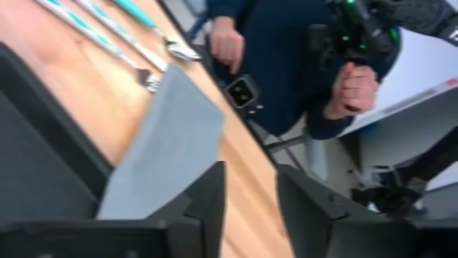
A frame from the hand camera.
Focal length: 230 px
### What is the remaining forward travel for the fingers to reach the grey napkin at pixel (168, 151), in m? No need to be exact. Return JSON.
{"estimate_m": 0.17}

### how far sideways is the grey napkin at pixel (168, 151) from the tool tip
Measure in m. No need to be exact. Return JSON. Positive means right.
{"right_m": -0.09}

